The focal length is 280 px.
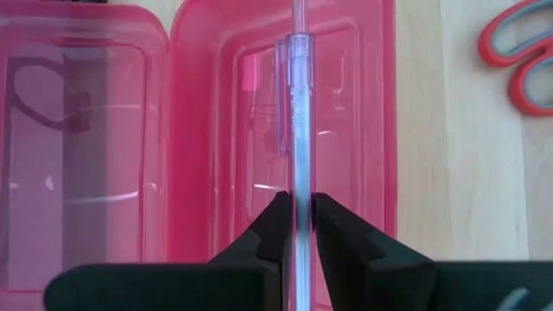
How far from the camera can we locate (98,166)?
0.21m

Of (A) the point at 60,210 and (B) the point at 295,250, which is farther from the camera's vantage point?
(A) the point at 60,210

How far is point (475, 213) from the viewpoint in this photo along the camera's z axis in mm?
184

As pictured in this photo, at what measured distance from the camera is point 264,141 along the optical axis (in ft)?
0.64

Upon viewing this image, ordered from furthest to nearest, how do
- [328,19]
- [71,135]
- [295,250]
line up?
[71,135]
[328,19]
[295,250]

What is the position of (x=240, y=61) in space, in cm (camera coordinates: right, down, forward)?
(-2.7, -6.8, 19.7)

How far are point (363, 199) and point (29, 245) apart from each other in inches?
9.15

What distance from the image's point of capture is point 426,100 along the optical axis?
7.51 inches

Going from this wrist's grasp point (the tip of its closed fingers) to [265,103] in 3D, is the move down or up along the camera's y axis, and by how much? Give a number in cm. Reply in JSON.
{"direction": "up", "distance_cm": 5.7}

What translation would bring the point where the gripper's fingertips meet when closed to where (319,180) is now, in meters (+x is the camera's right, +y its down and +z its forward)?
(0.018, -0.004, 0.087)

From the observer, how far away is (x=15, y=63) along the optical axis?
0.19 metres

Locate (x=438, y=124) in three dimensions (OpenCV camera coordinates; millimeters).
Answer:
(109, -23, 189)

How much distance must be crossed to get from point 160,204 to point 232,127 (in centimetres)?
7.1

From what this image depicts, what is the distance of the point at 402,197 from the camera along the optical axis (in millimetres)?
190

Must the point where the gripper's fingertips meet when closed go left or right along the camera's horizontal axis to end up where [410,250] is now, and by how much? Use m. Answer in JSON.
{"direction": "right", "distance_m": 0.020}

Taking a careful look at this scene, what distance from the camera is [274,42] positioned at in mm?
187

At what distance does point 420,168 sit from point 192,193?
156mm

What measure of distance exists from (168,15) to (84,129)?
10.7 centimetres

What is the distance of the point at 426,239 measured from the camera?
18.7 cm

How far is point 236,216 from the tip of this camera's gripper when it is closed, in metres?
0.10

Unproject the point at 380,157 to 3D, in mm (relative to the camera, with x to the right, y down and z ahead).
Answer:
(69, 0, 190)

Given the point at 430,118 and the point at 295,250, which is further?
the point at 430,118

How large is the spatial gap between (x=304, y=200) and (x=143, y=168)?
14.6 centimetres

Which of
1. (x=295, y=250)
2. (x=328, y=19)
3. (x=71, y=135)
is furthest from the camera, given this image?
(x=71, y=135)

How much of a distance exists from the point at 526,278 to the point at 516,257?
196 mm

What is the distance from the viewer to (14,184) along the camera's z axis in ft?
0.63
